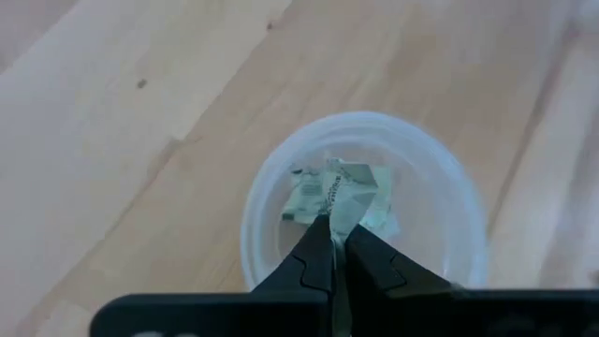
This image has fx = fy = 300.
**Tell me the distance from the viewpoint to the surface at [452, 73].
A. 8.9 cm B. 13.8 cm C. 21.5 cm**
C. 21.5 cm

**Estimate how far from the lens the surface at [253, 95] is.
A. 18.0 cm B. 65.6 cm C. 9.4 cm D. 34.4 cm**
A. 18.0 cm

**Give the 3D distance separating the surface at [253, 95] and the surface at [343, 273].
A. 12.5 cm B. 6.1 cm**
A. 12.5 cm

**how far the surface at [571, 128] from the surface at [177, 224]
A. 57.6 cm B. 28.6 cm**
B. 28.6 cm

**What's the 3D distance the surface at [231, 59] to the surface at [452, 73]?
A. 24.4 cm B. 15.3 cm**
B. 15.3 cm

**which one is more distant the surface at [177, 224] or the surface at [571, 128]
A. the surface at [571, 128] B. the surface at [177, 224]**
A. the surface at [571, 128]

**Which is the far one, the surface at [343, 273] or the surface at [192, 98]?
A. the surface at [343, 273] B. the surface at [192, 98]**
B. the surface at [192, 98]

